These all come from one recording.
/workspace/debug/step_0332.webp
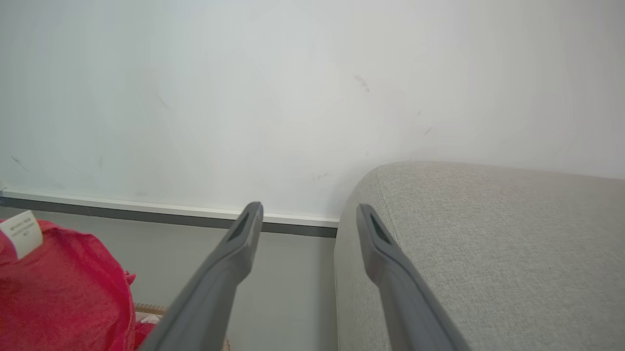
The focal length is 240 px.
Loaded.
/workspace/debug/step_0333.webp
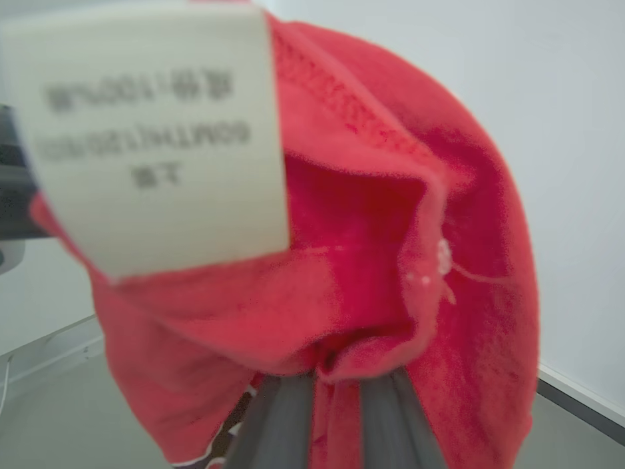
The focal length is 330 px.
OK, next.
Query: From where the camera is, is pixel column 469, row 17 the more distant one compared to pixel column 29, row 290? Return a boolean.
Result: false
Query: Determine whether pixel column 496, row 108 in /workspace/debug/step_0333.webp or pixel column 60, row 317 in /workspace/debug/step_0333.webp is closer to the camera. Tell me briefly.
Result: Pixel column 496, row 108 in /workspace/debug/step_0333.webp is the nearer one.
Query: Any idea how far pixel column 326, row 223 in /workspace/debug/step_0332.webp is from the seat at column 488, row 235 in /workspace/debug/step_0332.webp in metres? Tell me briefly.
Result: Around 0.452 m, point to point.
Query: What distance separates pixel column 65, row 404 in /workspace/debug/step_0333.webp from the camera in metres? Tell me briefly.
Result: 0.559 m, roughly.
